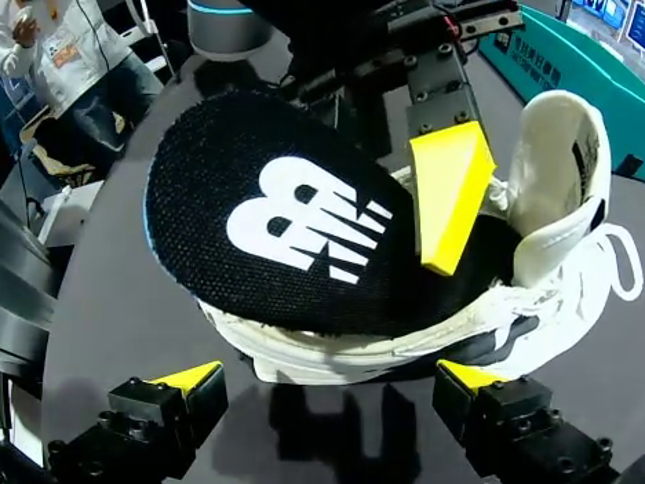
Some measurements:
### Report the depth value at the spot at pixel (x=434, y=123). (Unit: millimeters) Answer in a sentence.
Looking through the camera, the spot at pixel (x=434, y=123) is about 86 mm away.

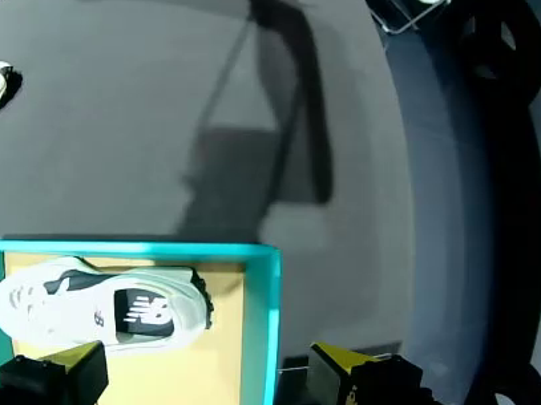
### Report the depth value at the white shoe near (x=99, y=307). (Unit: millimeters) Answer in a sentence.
Looking through the camera, the white shoe near (x=99, y=307) is about 214 mm away.

